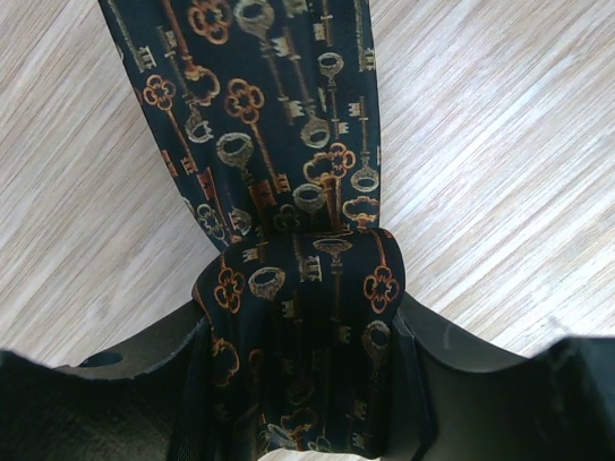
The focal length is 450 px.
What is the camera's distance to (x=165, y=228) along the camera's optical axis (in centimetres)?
14.9

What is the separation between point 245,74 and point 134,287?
0.08 m

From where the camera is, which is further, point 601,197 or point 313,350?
point 601,197

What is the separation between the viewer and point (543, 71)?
13.1 cm

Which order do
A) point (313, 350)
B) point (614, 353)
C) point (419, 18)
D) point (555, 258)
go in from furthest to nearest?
1. point (555, 258)
2. point (419, 18)
3. point (313, 350)
4. point (614, 353)

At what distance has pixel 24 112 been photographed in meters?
0.14

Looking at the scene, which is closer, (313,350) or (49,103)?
(313,350)

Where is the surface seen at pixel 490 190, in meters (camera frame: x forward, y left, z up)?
(0.143, -0.060, 0.013)

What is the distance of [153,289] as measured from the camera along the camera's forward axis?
0.513 feet

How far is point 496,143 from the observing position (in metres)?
0.14

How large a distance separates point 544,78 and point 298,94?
2.95 inches

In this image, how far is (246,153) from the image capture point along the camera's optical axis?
130mm

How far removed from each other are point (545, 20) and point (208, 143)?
105 mm

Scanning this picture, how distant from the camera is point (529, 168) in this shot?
14.1cm

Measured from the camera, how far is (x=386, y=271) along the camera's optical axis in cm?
10.2

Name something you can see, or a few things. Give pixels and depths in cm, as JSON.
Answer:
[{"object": "counter", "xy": [543, 118], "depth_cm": 13.5}]

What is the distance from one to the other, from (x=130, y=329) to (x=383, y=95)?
0.390ft

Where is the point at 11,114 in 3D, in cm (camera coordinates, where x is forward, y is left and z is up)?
(13.7, 9.1, 3.6)
